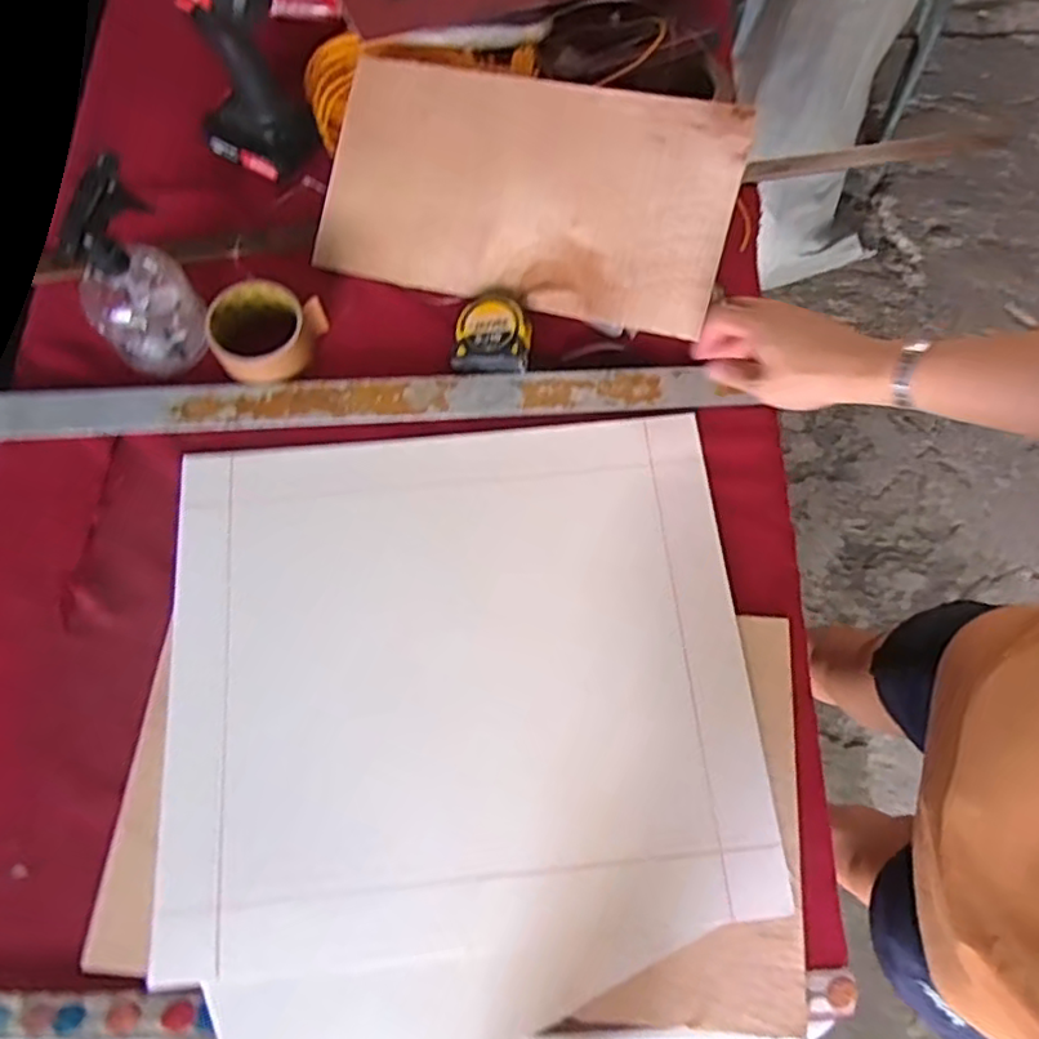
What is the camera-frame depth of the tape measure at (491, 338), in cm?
67.3
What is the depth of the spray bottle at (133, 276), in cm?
61.0
